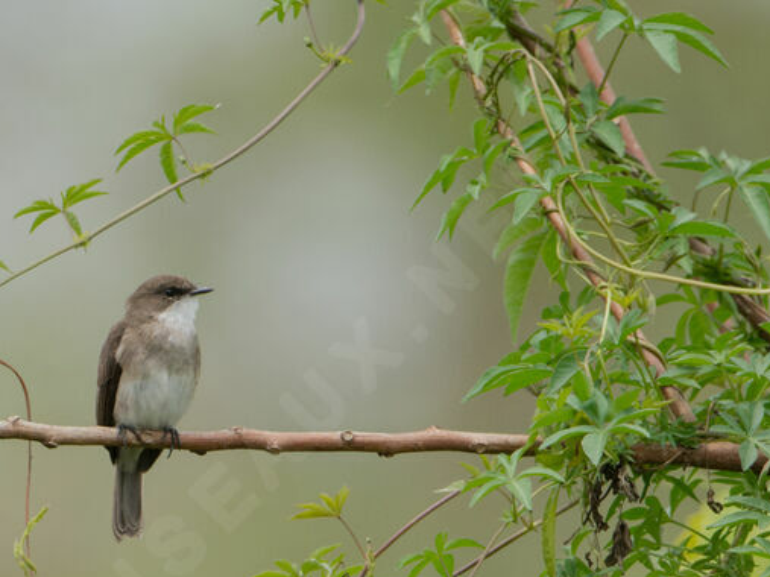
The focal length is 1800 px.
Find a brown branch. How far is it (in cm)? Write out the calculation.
Pixel: (567, 236)
Edge pixels: (439, 14), (688, 421)
Size in the image = √((688 − 439)² + (421 − 14)²) = 477 px
True size ≈ 24.2 cm
Distance from the camera = focal length × true size / size in the image = 1800 × 24.2 / 477 = 91.3 cm
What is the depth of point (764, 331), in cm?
90.7
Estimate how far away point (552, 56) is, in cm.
92.6
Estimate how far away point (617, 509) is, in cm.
87.2
